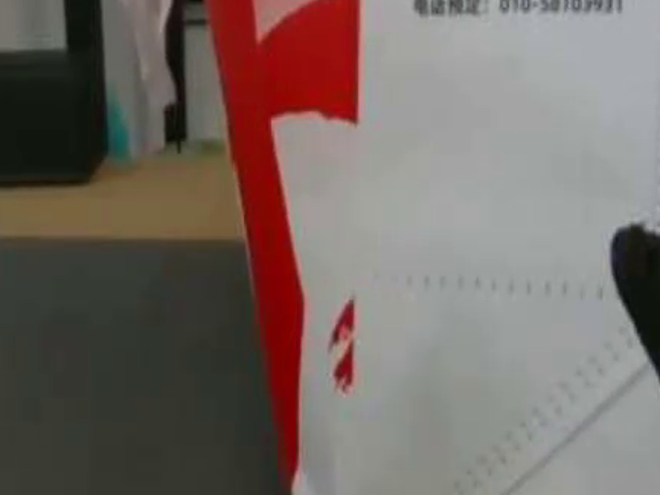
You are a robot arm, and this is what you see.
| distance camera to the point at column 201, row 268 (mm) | 540 |
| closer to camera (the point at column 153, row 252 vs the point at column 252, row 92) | point at column 252, row 92 |
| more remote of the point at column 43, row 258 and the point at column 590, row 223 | point at column 43, row 258 |
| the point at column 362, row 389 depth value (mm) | 238 |
